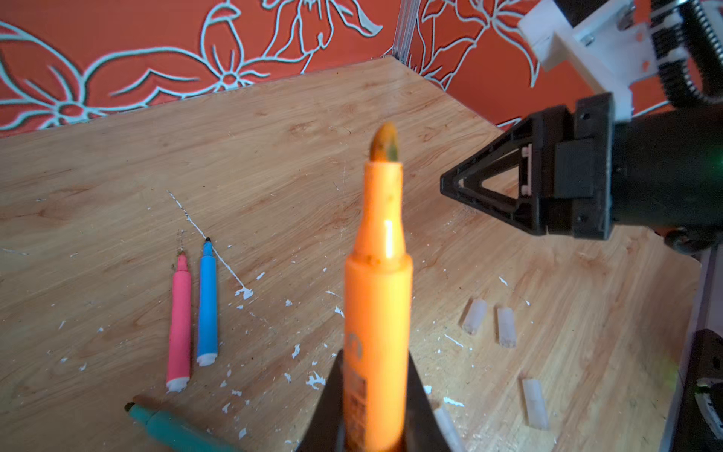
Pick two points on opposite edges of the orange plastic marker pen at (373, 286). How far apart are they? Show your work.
Real span: about 1.4 cm
Opposite edges: (345, 286), (411, 288)
Apparent span = sqrt((411 - 345)^2 + (288 - 286)^2) = 66 px
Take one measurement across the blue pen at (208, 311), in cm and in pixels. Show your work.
Real span: about 11.8 cm
Opposite edges: (207, 365), (211, 241)
Apparent span = sqrt((211 - 207)^2 + (365 - 241)^2) = 124 px
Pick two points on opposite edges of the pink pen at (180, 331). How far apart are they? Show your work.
Real span: about 11.9 cm
Opposite edges: (177, 391), (184, 254)
Apparent span = sqrt((184 - 177)^2 + (391 - 254)^2) = 137 px
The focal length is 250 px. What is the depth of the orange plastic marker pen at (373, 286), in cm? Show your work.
Distance = focal length * real span / apparent span = 250 * 1.4 / 66 = 5.3 cm
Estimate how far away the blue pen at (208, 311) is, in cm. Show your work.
Distance = focal length * real span / apparent span = 250 * 11.8 / 124 = 23.8 cm
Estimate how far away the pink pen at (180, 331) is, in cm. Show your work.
Distance = focal length * real span / apparent span = 250 * 11.9 / 137 = 21.7 cm
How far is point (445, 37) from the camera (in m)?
0.62
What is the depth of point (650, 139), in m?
0.12
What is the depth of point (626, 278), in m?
0.34
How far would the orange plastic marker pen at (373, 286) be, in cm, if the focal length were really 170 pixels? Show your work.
Distance = focal length * real span / apparent span = 170 * 1.4 / 66 = 3.6 cm
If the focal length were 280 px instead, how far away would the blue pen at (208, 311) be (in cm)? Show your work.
Distance = focal length * real span / apparent span = 280 * 11.8 / 124 = 26.6 cm
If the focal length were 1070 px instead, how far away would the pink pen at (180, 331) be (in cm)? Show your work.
Distance = focal length * real span / apparent span = 1070 * 11.9 / 137 = 92.9 cm
